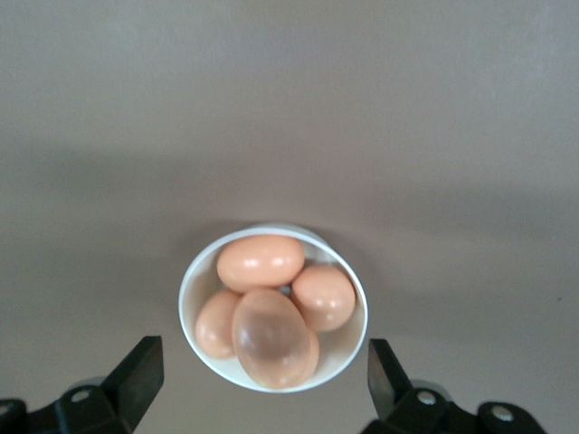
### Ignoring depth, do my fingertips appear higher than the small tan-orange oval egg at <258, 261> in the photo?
No.

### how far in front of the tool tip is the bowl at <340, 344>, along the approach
Something like 2.7 inches.

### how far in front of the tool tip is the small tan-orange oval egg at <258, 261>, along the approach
Something like 2.2 inches.

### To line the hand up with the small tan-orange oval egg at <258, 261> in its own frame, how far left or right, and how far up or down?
It's 0.4 inches to the left and 1.0 inches up in the gripper's frame.

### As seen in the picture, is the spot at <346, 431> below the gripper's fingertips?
Yes.

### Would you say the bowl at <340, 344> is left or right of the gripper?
My answer: right.

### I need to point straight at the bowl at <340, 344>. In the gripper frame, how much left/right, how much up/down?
Aligning the claw with the bowl at <340, 344> in the end effector's frame takes 1.7 inches to the right and 1.3 inches down.

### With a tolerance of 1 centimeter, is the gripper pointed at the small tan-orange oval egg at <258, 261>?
no

